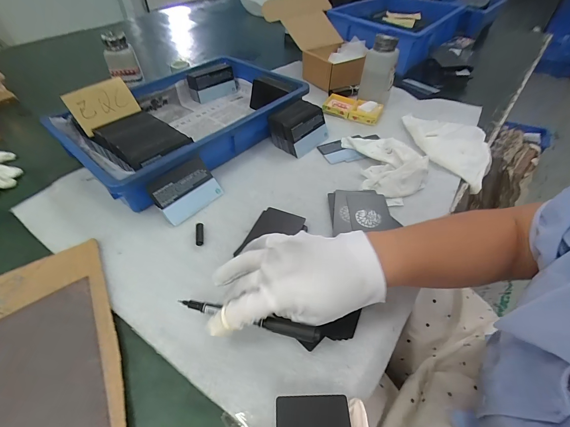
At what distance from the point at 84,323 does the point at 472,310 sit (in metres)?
0.49

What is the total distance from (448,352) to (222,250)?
32.3cm

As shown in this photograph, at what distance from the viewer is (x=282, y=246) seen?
0.26 meters

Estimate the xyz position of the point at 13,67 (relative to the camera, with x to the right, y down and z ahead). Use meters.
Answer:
(-0.606, -0.327, 0.661)

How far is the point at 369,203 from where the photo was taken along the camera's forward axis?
1.355ft

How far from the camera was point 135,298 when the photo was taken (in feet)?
1.03

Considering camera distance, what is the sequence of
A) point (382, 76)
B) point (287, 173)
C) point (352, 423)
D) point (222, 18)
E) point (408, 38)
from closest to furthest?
point (352, 423) < point (287, 173) < point (382, 76) < point (408, 38) < point (222, 18)

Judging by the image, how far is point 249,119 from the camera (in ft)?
1.49

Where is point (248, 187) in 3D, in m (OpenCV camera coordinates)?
(-0.053, -0.038, 0.433)

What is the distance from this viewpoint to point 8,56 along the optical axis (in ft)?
2.13

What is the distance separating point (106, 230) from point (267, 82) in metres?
0.37

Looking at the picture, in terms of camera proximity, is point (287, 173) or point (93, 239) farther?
point (287, 173)

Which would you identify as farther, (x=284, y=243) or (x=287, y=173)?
(x=287, y=173)

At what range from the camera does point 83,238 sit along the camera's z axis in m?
0.37

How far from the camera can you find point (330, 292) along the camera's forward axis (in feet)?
0.77

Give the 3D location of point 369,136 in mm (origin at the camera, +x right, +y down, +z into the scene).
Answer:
(150, -138, 526)

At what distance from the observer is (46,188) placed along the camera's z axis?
0.43 m

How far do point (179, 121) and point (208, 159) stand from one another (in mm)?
168

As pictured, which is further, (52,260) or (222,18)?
(222,18)

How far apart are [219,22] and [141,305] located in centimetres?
102.1

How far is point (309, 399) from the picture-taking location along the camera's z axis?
0.730 feet

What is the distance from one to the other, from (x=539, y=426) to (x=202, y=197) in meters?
0.39

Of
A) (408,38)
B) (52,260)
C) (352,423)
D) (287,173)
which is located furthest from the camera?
(408,38)
